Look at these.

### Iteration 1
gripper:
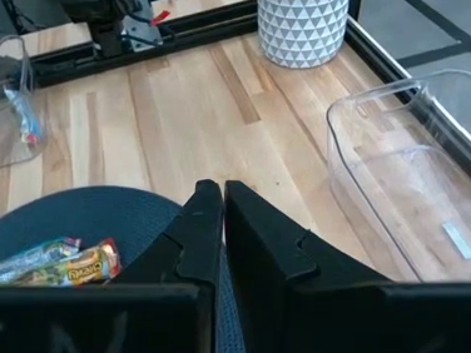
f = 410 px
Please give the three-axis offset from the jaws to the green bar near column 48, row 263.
left: 151 millimetres, down: 206 millimetres, forward: 234 millimetres

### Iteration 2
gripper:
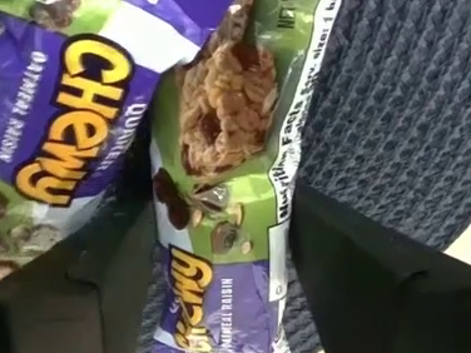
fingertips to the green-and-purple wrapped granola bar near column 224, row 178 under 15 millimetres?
nope

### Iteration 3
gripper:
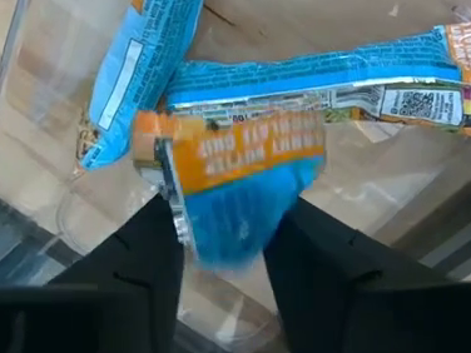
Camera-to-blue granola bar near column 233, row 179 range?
82 millimetres
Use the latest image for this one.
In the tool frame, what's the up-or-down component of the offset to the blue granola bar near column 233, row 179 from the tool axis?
up: 18 millimetres
